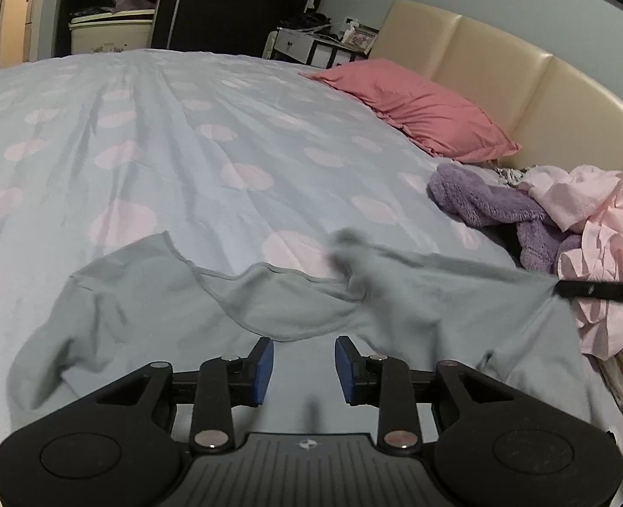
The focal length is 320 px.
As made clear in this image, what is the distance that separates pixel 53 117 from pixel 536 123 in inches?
55.43

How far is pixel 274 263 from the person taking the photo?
12.32 inches

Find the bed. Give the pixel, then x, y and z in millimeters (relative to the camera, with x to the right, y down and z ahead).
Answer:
[219, 130], at (-156, -211, 512)

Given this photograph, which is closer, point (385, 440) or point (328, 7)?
point (385, 440)

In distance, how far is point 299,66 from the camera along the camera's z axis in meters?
1.262

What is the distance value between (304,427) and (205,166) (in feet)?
1.122

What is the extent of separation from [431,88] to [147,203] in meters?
1.010

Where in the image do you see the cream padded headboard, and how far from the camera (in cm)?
(522, 82), 91.8 cm

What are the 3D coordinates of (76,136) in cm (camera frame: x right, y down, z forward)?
(-35.9, -18.5, 37.9)

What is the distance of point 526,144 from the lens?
0.968 metres

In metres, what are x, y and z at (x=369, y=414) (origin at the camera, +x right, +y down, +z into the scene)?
(0.044, 0.120, 0.220)

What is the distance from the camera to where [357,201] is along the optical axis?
46.4cm

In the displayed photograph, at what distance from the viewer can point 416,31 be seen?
4.153 ft

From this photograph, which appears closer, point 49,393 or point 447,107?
point 49,393

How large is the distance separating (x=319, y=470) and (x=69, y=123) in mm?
601

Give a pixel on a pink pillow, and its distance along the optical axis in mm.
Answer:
[418,104], 908 mm

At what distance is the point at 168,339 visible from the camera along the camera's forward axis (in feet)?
0.707

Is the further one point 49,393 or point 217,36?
point 217,36

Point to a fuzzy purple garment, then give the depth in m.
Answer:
(491,199), 0.518 m

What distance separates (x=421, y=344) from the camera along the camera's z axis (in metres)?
0.263

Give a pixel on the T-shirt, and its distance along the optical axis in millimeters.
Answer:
[262, 307], 269 millimeters

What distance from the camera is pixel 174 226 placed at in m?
0.306

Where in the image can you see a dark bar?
(599, 289)
